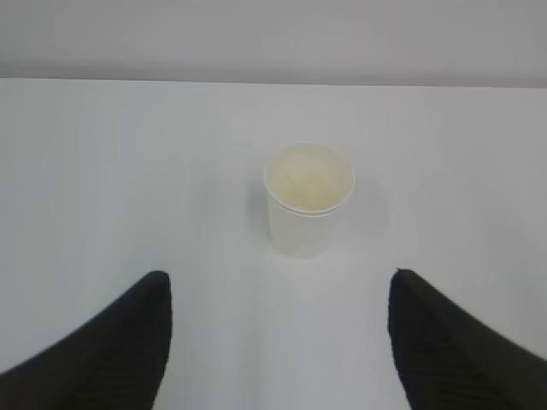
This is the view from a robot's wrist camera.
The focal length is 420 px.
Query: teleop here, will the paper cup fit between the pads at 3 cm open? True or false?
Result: false
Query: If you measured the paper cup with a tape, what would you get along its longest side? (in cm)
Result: 10.1
